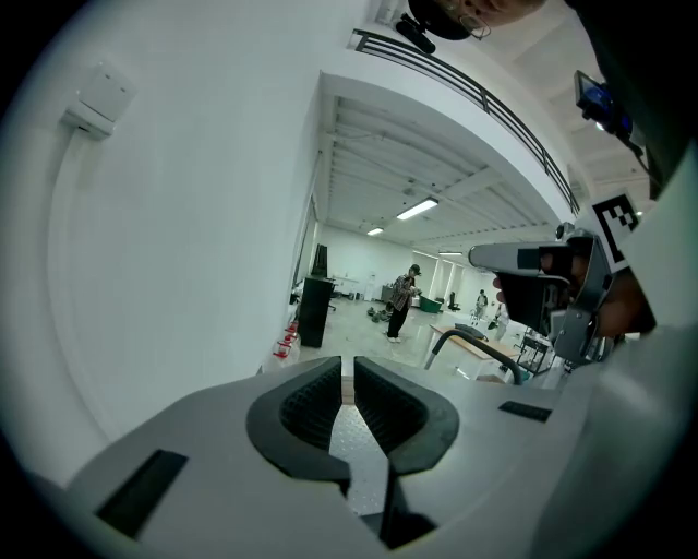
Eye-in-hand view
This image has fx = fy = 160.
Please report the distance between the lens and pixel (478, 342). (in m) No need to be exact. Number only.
0.7
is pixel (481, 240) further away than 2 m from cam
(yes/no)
yes
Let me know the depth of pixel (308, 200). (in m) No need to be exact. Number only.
1.9
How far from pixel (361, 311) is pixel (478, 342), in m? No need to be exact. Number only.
4.6
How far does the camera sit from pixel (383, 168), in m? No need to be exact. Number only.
2.2
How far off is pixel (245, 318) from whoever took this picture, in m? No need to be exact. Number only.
0.8
